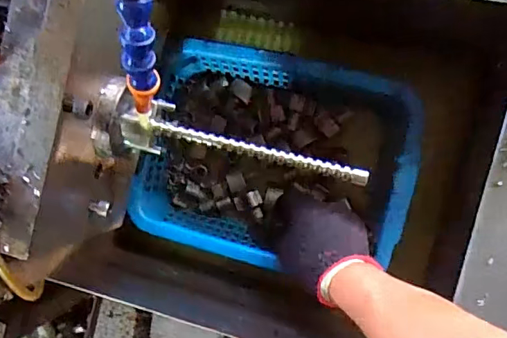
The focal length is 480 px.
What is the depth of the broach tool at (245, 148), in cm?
44.2
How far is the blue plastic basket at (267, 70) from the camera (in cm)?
62.1
